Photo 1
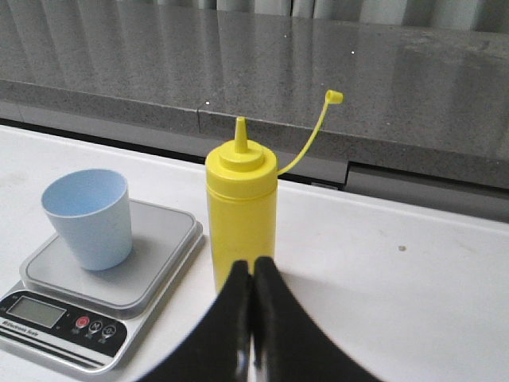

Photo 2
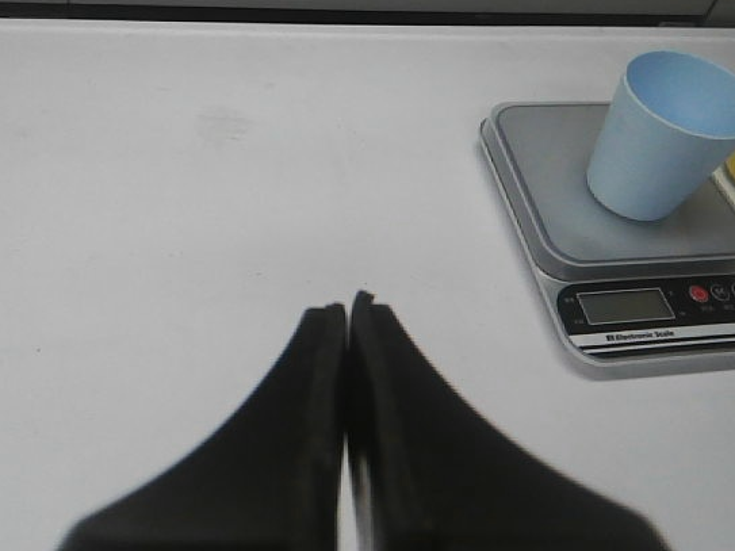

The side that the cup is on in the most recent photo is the right.
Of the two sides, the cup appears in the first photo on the left.
